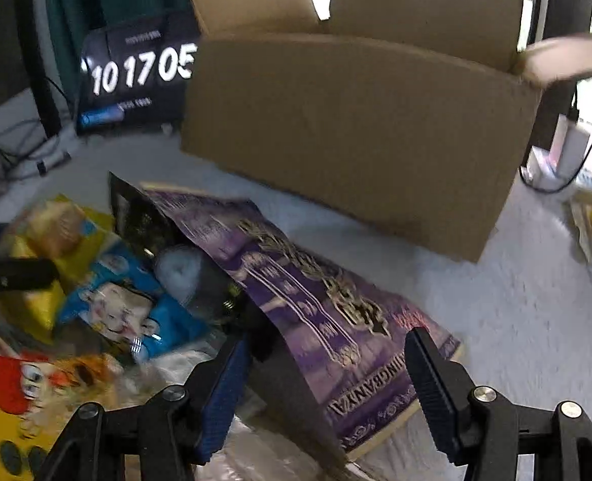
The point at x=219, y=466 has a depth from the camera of 9.9 centimetres.
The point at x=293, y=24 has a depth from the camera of 33.0 centimetres.
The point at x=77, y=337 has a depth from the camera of 16.8 centimetres.
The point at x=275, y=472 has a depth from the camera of 9.6 centimetres.
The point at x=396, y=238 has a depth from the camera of 22.0 centimetres.
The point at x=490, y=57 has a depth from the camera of 28.2 centimetres.
